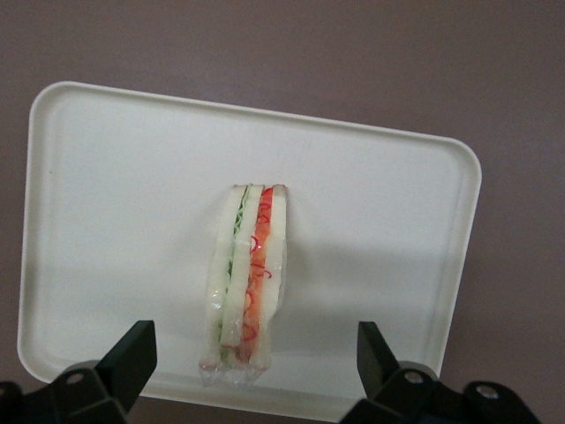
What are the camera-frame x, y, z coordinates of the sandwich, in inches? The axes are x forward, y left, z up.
(9.2, 1.0, -1.6)
